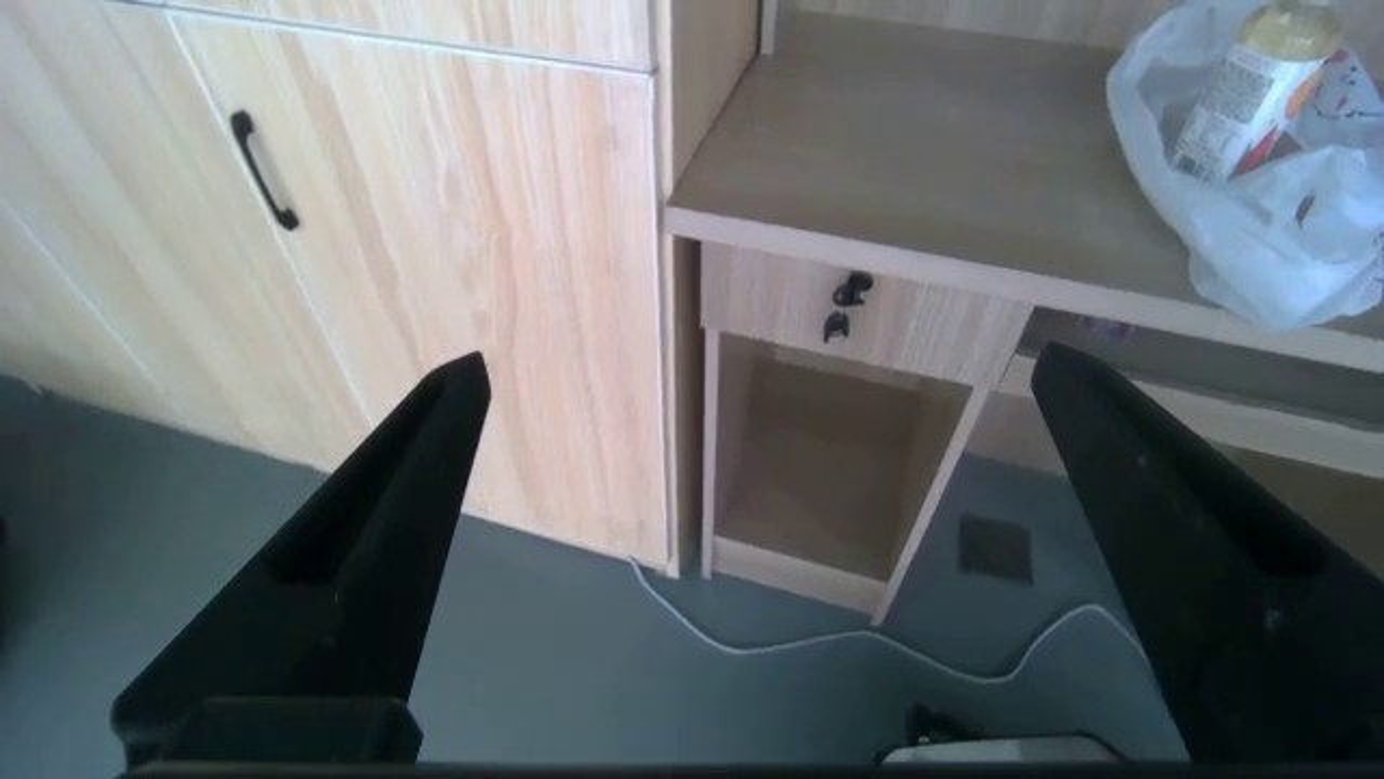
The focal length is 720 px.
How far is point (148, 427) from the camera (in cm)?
109.7
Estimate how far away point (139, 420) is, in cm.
110.2
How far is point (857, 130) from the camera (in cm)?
62.0
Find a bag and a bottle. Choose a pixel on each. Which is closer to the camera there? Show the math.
Bag: at (1281, 228), depth ≈ 43.7 cm
Bottle: at (1261, 87), depth ≈ 49.8 cm
Depths: 43.7 < 49.8
Answer: bag
